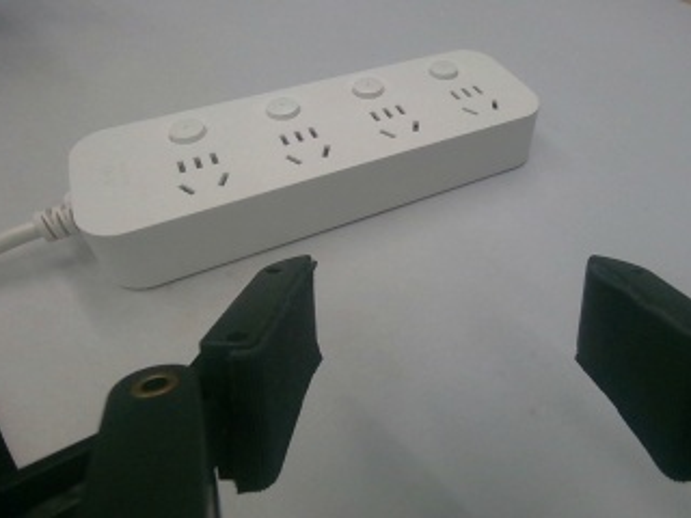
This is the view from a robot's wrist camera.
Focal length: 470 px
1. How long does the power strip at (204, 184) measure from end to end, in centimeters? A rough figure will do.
Around 20 cm
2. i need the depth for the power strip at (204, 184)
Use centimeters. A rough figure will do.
Around 18 cm
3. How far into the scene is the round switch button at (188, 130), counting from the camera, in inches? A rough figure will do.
Around 8 in
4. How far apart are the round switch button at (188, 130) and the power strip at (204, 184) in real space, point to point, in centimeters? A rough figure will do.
Around 3 cm
